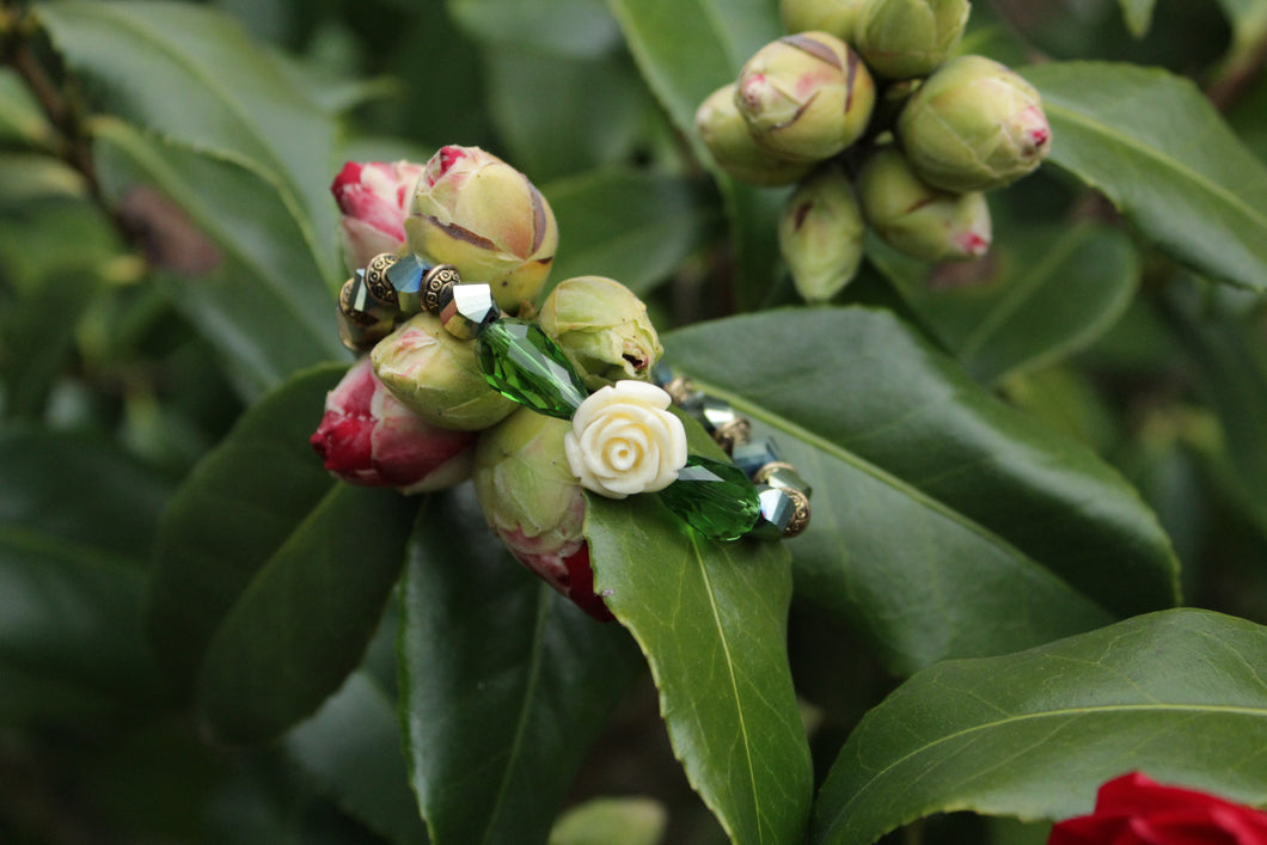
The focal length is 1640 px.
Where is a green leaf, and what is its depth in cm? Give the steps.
Position in the image: (931, 490)
Edge pixels: (692, 328), (1137, 612)
Size in pixels = √((1137 - 692)² + (612 - 328)²) = 528 px
True size ≈ 7.7 cm
Depth = focal length × true size / size in pixels = 1640 × 7.7 / 528 = 23.9 cm
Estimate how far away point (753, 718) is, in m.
0.20
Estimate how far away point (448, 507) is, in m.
0.23
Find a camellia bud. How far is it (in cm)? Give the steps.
Position in the image: (537, 502)
Edge pixels: (505, 421), (598, 618)
Size in pixels = √((598 - 505)² + (618 - 421)²) = 218 px
True size ≈ 2.8 cm
Depth = focal length × true size / size in pixels = 1640 × 2.8 / 218 = 21.1 cm
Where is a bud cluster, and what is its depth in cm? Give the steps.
Position in the image: (451, 347)
Edge pixels: (409, 165), (592, 613)
Size in pixels = √((592 - 409)² + (613 - 165)²) = 484 px
True size ≈ 6.2 cm
Depth = focal length × true size / size in pixels = 1640 × 6.2 / 484 = 21.0 cm
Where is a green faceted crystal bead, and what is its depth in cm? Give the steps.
Position in the image: (528, 367)
Edge pixels: (483, 331), (577, 406)
Size in pixels = √((577 - 483)² + (406 - 331)²) = 120 px
True size ≈ 1.5 cm
Depth = focal length × true size / size in pixels = 1640 × 1.5 / 120 = 20.5 cm
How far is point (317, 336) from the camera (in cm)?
30.7
